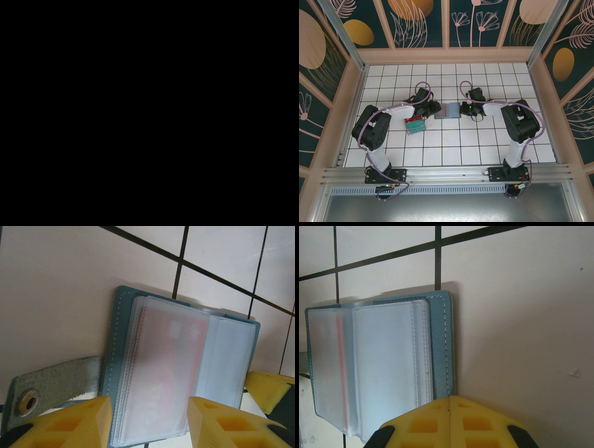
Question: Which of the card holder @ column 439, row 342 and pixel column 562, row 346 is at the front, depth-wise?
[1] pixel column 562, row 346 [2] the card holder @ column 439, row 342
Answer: 1

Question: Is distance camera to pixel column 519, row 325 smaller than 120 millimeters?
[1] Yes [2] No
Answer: 1

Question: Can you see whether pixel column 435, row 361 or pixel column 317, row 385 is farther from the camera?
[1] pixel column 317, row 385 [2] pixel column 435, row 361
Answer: 1

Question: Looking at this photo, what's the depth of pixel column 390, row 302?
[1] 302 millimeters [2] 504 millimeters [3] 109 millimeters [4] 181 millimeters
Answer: 3

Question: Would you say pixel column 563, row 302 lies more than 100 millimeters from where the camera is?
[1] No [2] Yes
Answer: 1

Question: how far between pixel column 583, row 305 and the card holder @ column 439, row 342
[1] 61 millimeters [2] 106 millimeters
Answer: 1

